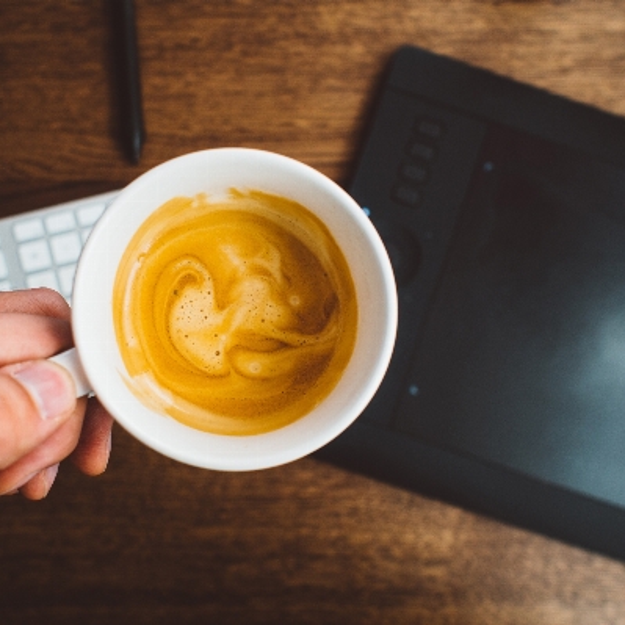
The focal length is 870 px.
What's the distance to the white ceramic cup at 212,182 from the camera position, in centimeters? 23.2 centimeters.
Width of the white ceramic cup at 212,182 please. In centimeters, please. 8.1 centimeters.
